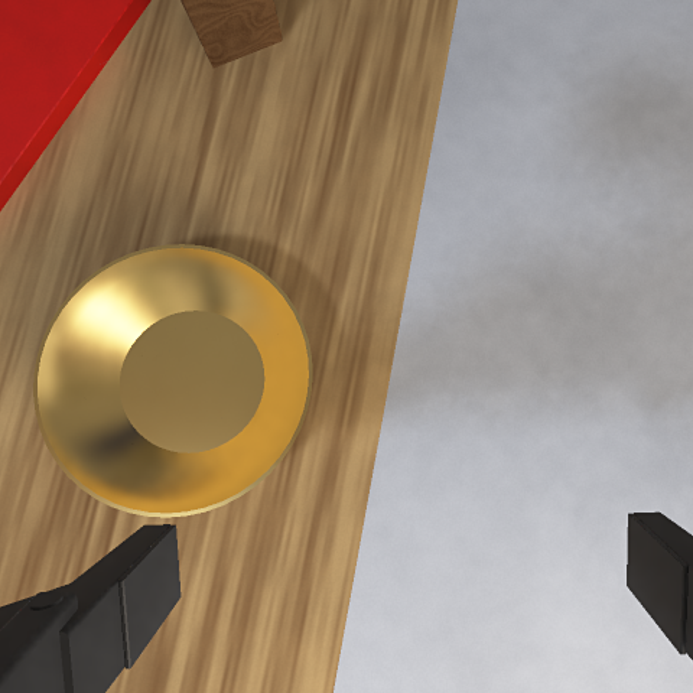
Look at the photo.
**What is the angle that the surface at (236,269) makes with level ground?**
51 degrees

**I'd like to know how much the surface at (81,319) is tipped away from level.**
47 degrees

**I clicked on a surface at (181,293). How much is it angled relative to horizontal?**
40 degrees

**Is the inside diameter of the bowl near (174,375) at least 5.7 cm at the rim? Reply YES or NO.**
YES

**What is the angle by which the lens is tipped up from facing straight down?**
9 degrees

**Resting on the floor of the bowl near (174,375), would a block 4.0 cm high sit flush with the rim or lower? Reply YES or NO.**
NO

